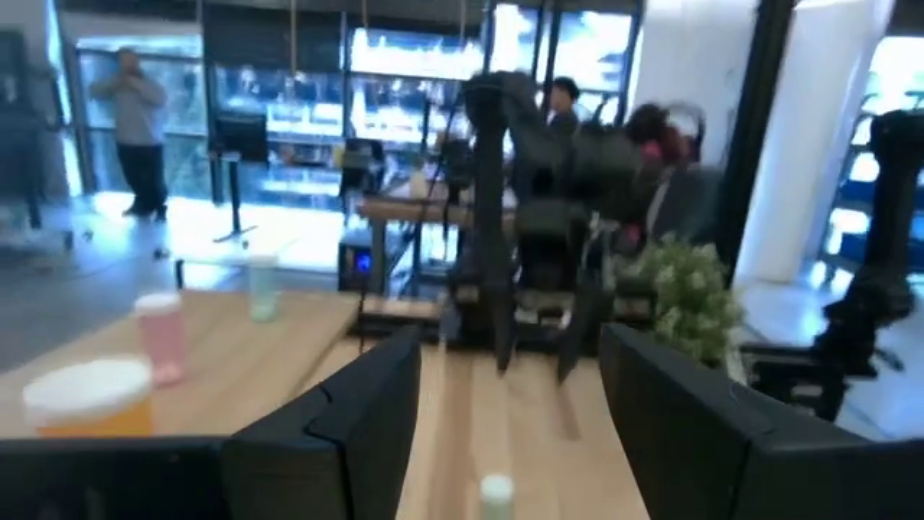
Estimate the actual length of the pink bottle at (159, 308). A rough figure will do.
0.07 m.

